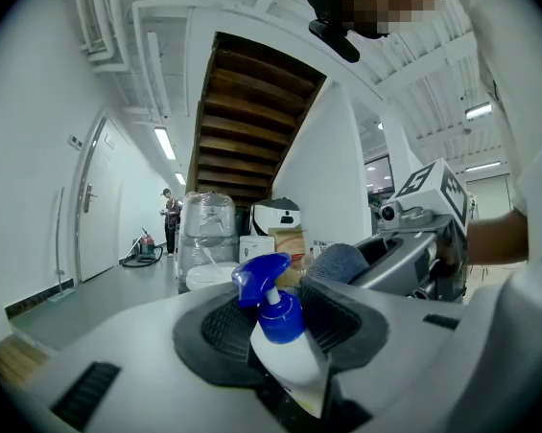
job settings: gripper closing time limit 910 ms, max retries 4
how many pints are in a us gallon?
8 pints
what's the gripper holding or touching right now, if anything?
it looks to be holding a white bottle with a blue spray top.
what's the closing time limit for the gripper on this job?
the gripper closing time limit is 910 ms.
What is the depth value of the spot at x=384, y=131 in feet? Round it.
5 ft
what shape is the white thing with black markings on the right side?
it's shaped like a cube.
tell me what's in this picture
a wide-angle indoor view shows a gripper at a white and blue spray bottle, with white walls, a door, a wooden staircase overhead and a person in the background.
